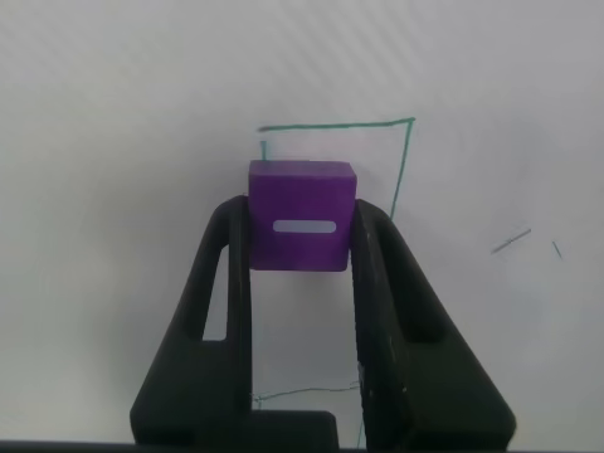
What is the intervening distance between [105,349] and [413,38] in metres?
0.152

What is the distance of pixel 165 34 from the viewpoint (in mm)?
108

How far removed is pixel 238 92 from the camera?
0.385ft

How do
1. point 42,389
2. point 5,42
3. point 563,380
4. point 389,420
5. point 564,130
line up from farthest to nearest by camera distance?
1. point 563,380
2. point 42,389
3. point 564,130
4. point 5,42
5. point 389,420

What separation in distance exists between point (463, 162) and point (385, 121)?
1.18 inches

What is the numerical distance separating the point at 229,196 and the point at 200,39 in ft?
0.154

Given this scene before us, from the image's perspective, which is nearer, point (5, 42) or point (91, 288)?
point (5, 42)

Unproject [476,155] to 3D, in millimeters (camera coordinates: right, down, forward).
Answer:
(55, -22, 134)

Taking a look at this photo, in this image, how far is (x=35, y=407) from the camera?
162mm

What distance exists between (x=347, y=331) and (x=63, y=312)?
108 mm

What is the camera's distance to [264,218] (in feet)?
0.387

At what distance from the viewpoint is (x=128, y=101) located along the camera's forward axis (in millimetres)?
115

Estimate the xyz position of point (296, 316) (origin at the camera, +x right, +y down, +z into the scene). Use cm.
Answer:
(-0.2, 3.4, 15.5)

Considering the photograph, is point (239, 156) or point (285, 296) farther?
point (285, 296)

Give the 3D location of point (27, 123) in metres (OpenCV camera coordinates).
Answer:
(-0.081, -0.030, 0.114)

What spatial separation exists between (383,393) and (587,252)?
0.116 meters

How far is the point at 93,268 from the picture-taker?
0.449ft

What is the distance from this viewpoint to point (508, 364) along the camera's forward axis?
0.178 meters

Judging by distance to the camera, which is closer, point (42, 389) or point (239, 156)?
point (239, 156)

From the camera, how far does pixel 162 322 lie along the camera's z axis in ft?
0.492

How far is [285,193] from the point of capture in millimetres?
115

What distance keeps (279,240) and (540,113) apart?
88 mm

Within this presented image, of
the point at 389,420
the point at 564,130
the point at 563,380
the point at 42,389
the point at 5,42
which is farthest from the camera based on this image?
the point at 563,380
